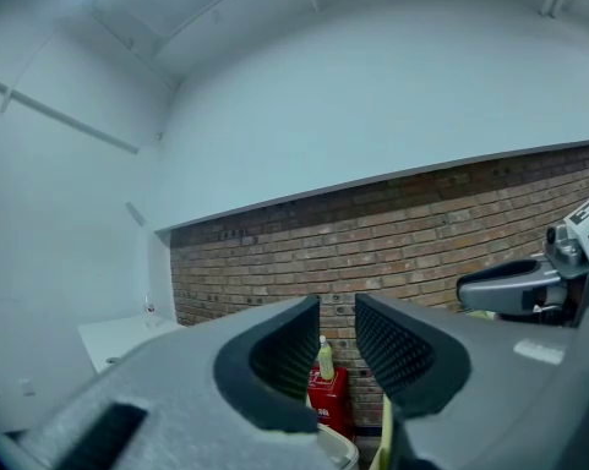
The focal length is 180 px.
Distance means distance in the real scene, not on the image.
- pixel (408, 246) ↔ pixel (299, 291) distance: 22.9 inches
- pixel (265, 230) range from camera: 42.2 inches
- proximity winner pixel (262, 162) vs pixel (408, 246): pixel (408, 246)
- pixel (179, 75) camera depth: 58.4 inches
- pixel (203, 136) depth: 47.0 inches
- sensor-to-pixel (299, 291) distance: 37.8 inches
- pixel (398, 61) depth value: 23.8 inches
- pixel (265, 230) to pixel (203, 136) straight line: 33.4 inches
